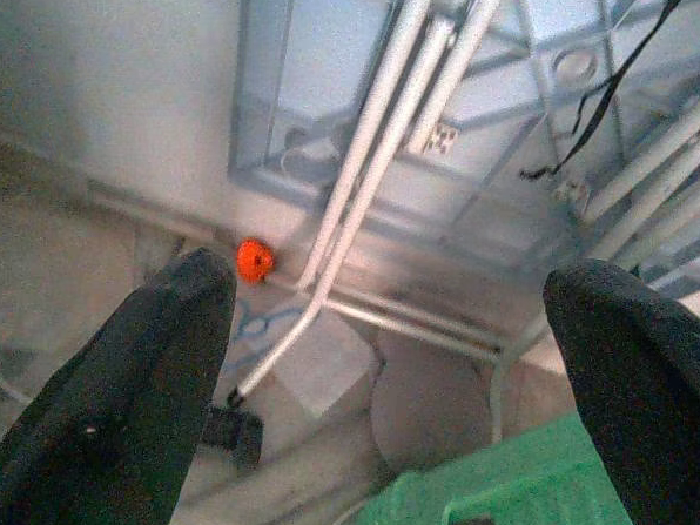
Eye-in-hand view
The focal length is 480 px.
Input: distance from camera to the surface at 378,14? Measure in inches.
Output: Looking through the camera, the surface at 378,14 is about 22.5 inches away.
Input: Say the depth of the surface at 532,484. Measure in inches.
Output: Relative to the camera, the surface at 532,484 sits at a depth of 20.0 inches.
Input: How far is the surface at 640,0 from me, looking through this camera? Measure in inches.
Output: The surface at 640,0 has a depth from the camera of 18.8 inches.
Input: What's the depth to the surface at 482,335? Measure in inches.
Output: The surface at 482,335 has a depth from the camera of 36.1 inches.
